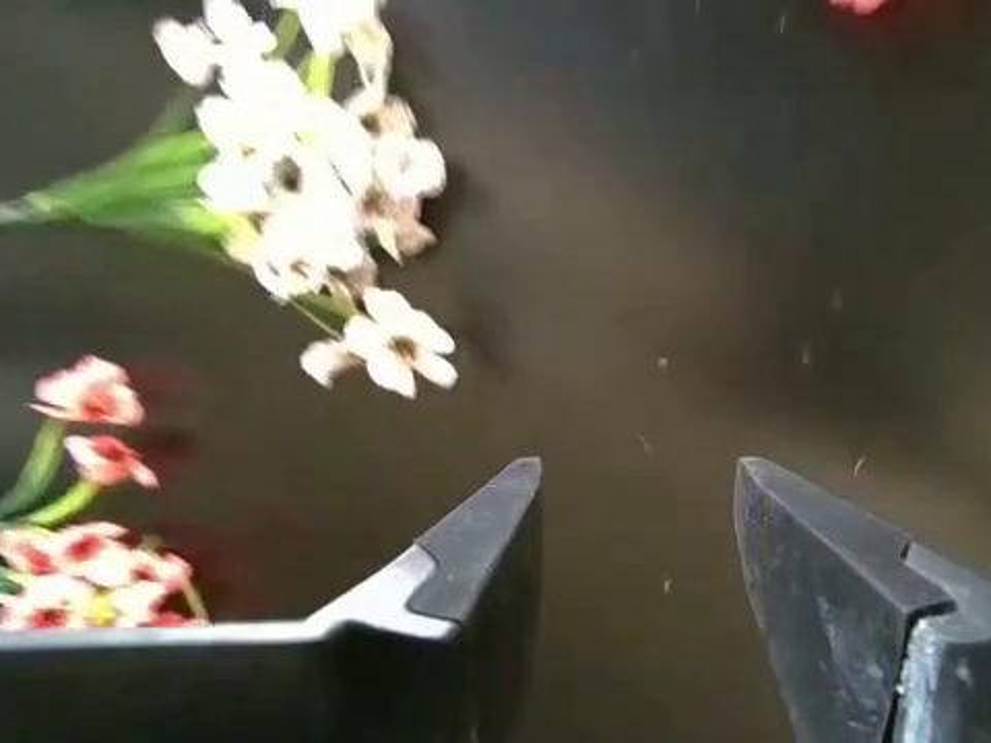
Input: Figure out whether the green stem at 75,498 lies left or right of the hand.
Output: Left.
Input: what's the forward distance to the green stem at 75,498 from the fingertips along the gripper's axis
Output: 0.188 meters ahead.
